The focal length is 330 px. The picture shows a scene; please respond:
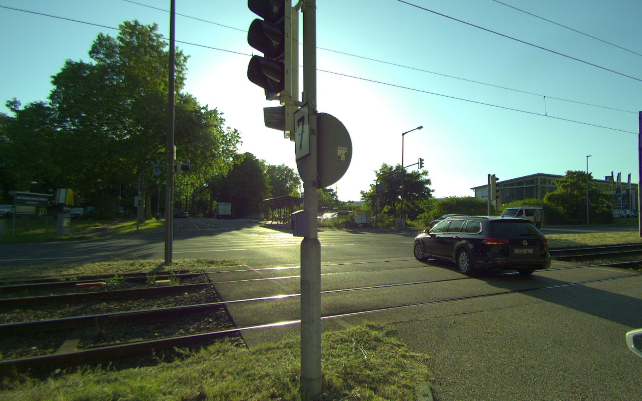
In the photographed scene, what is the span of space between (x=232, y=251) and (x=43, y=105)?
99.9 ft

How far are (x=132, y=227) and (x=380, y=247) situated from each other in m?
23.9

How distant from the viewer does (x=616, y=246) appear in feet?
54.1

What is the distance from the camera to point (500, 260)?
7128 millimetres

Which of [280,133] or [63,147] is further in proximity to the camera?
[63,147]

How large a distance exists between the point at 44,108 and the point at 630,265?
4223 cm

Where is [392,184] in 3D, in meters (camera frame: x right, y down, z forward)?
(7.55, -1.95, 35.81)

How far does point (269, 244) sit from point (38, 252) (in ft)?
30.4

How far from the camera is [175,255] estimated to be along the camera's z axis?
39.5ft

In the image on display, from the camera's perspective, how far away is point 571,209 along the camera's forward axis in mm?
51340

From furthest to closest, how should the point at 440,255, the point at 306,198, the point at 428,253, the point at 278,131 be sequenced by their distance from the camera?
the point at 428,253, the point at 440,255, the point at 278,131, the point at 306,198

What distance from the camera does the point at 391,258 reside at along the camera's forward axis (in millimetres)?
10969

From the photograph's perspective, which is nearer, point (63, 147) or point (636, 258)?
point (636, 258)

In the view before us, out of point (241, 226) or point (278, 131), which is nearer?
point (278, 131)

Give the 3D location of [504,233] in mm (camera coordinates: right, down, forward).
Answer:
(3977, 648, 7254)

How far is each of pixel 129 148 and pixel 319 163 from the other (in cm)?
3328

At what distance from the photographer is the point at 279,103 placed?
2.62m

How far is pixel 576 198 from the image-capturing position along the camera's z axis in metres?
52.2

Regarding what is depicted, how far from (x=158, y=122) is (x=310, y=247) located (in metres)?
22.1

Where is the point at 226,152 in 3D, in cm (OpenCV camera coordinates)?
(-1178, -589, 3992)

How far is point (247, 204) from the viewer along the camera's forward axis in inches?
2735

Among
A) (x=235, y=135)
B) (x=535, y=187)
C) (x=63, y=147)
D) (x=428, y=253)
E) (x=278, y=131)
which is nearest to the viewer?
(x=278, y=131)

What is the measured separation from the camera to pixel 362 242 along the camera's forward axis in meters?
17.1
